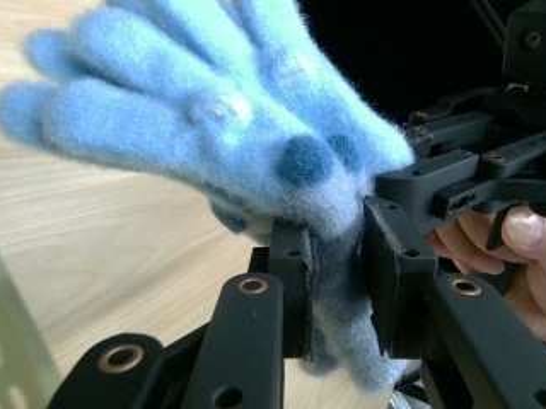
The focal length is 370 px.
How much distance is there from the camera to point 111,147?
8.0 cm

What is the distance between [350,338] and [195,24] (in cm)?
8.5

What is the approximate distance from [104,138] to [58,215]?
0.555 ft

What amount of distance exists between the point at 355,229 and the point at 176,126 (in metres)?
0.05

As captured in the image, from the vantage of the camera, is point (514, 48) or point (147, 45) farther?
point (514, 48)

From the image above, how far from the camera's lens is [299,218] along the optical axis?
0.09m

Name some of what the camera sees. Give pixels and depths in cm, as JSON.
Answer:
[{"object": "toy", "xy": [224, 128], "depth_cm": 8.5}]

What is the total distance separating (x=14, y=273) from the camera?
19.3 centimetres

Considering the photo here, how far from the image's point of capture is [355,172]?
0.10 m

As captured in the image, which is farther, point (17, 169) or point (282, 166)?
point (17, 169)

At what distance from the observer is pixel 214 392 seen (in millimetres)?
45

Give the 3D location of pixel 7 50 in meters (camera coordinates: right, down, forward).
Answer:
(-0.171, -0.100, 0.254)

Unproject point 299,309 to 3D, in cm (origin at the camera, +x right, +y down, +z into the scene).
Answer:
(0.6, 2.1, 7.5)

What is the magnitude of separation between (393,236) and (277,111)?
0.04 m

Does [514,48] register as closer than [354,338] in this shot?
No

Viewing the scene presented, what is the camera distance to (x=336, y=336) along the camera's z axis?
0.09m

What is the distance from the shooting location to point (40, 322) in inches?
7.45

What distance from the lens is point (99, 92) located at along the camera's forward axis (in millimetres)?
81
